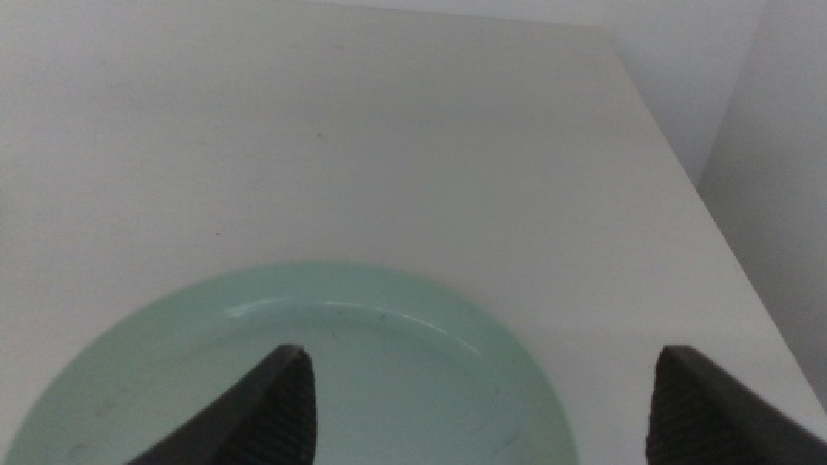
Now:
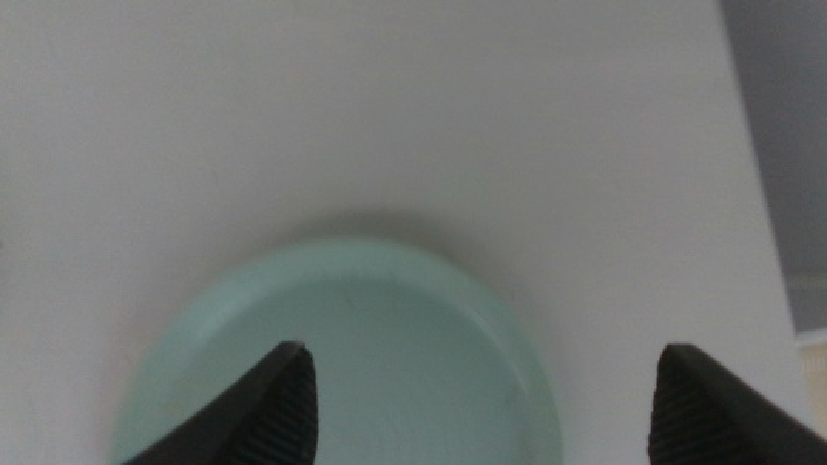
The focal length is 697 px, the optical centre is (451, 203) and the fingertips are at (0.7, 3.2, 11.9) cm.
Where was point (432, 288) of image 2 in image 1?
[426, 319]
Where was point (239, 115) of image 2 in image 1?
[252, 194]
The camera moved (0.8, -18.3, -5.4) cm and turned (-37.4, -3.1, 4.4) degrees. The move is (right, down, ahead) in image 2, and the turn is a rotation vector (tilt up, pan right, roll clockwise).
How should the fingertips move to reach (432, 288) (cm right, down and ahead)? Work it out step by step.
In image 1: (426, 319)
Lens distortion: small
Corrected for the turn = (426, 319) rotated by (37.4, 3.1, -4.4) degrees = (455, -166)
Disparity in y = -166 − 288 = -454 px
Pixels from centre = -166 − 203 = -369 px
Depth = (focal length × move down − pixels from centre × move ahead) ÷ disparity = (697 × (-18.3) − (-369) × (-5.4)) ÷ (-454) = (-12755.1 − 1992.6) ÷ (-454) = -14747.7 ÷ (-454) = 32.5 cm
Right of the camera = (x − centre x) × depth ÷ focal length = (432 − 451) × 32.5 ÷ 697 = -0.9 cm
Down from the camera = (y − centre y) × depth ÷ focal length = (288 − 203) × 32.5 ÷ 697 = 4.0 cm
Offset = (right, down, depth) − fingertips = (-0.9, 4.0, 32.5) − (0.7, 3.2, 11.9) = (-1.6, 0.8, 20.6) cm
Between the fingers? no
